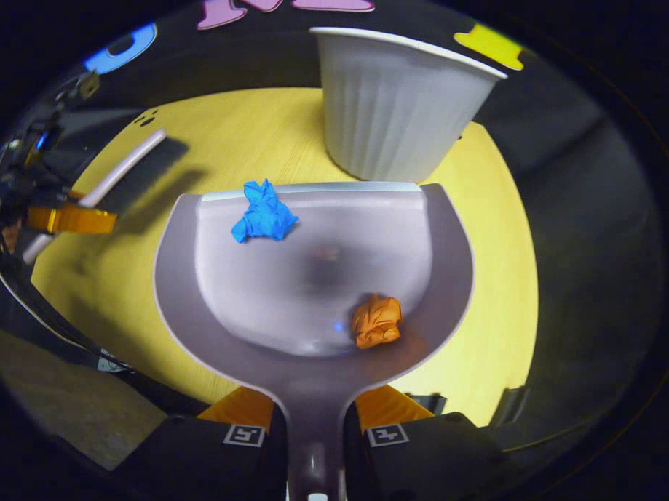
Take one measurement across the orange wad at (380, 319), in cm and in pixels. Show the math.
True size ≈ 3.3 cm
Edges: (351, 326), (402, 314)
Size in pixels = sqrt((402 - 351)^2 + (326 - 314)^2) = 52 px
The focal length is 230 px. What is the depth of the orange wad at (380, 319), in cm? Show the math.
Distance from the camera = focal length * true size / size in pixels = 230 * 3.3 / 52 = 14.6 cm
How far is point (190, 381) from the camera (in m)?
0.215
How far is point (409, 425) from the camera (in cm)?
6.2
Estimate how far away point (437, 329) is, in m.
0.116
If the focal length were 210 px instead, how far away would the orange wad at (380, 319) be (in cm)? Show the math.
Distance from the camera = focal length * true size / size in pixels = 210 * 3.3 / 52 = 13.3 cm
